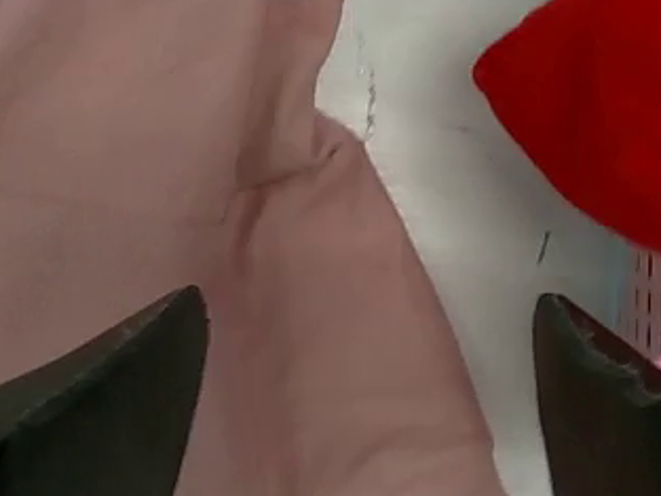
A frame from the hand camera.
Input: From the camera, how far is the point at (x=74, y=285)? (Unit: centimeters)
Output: Roughly 27.1cm.
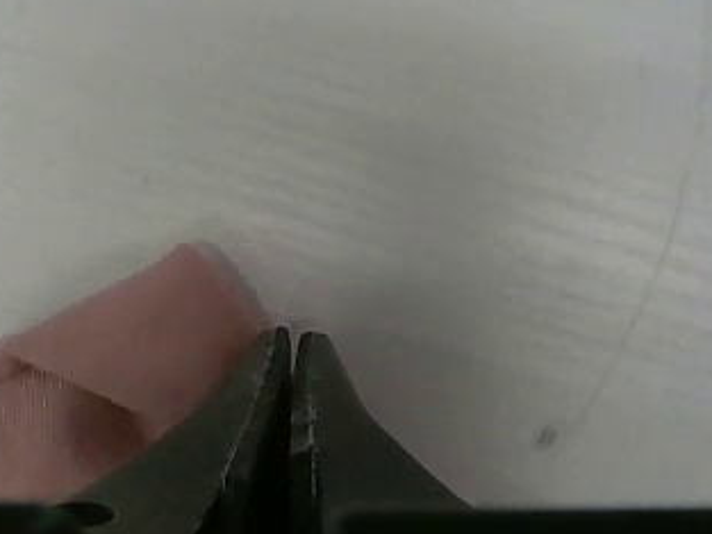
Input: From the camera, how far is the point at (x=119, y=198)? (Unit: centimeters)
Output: Roughly 16.0cm.
